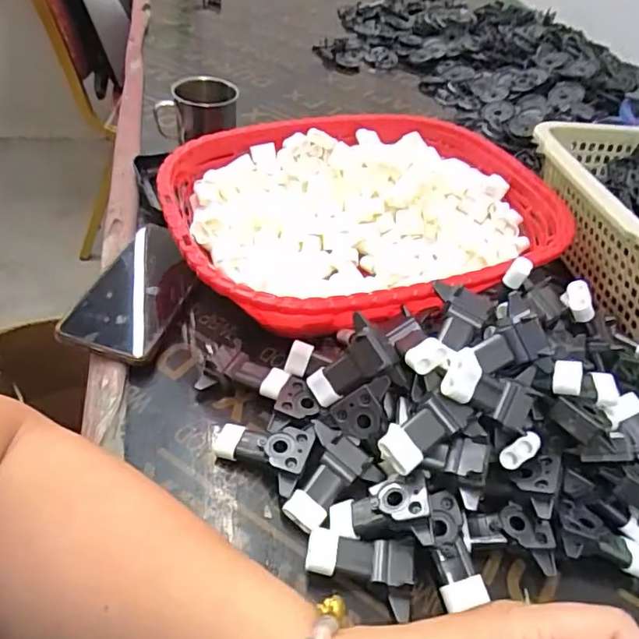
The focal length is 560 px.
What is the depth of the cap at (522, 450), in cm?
35.8
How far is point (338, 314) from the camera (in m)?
0.483
